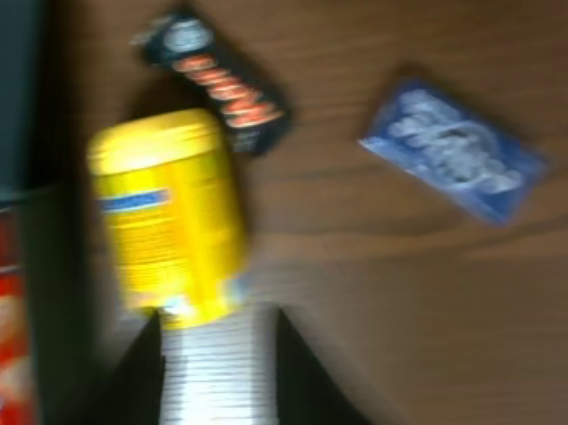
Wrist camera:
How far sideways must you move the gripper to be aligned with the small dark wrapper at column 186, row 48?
0.5 in to the left.
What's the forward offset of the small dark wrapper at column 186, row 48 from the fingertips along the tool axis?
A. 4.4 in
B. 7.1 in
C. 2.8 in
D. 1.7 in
B. 7.1 in
